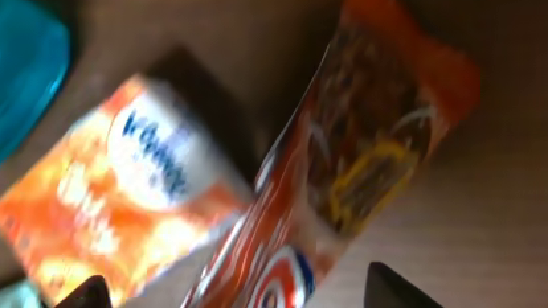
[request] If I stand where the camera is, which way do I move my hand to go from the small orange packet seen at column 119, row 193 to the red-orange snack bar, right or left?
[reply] right
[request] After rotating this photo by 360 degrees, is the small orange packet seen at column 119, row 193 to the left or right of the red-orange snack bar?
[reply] left
